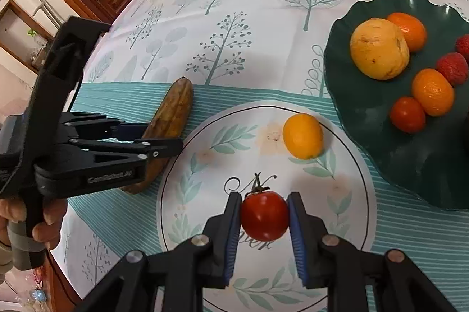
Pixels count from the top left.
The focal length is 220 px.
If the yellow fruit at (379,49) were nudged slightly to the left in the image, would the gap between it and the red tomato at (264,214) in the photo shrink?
yes
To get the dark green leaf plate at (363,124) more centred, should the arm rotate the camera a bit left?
no
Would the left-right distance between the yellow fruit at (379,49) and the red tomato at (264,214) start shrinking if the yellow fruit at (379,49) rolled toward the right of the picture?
no
